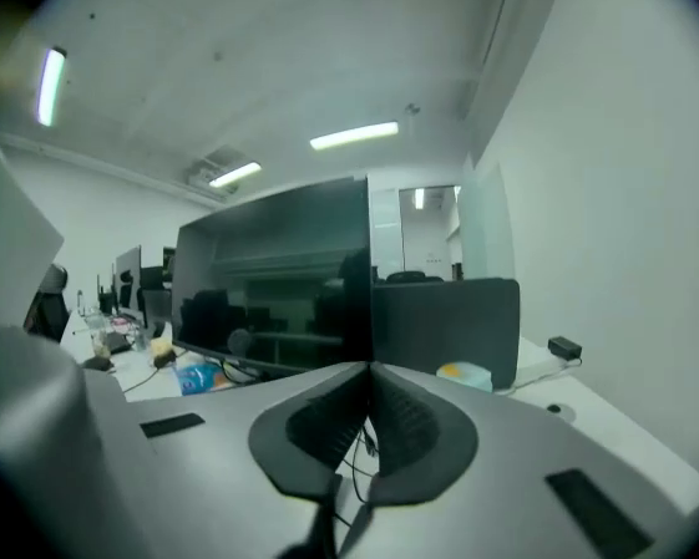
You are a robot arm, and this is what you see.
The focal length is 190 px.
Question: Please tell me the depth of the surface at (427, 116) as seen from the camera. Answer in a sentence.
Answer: The distance from the camera to the surface at (427, 116) is 2.60 m.

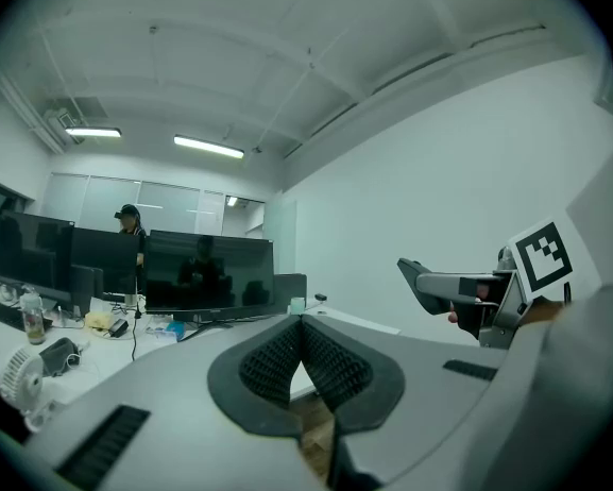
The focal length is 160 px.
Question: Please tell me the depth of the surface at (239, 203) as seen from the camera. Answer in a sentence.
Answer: The distance from the camera to the surface at (239, 203) is 3.86 m.

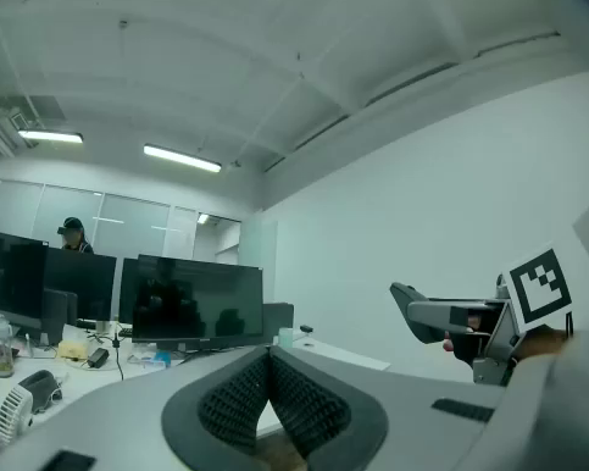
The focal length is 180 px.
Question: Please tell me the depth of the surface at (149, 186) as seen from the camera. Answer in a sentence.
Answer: The distance from the camera to the surface at (149, 186) is 2.84 m.

